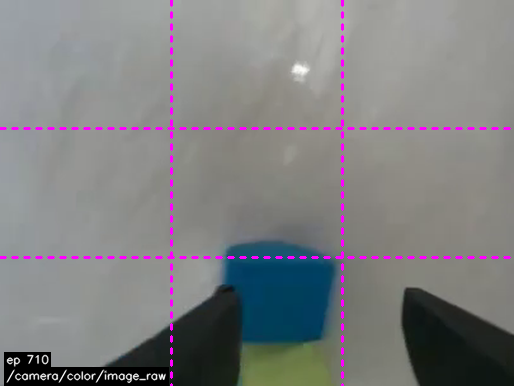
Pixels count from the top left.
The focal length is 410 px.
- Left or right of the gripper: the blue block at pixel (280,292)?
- Left
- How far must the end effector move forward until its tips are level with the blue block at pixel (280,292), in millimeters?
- 14 mm
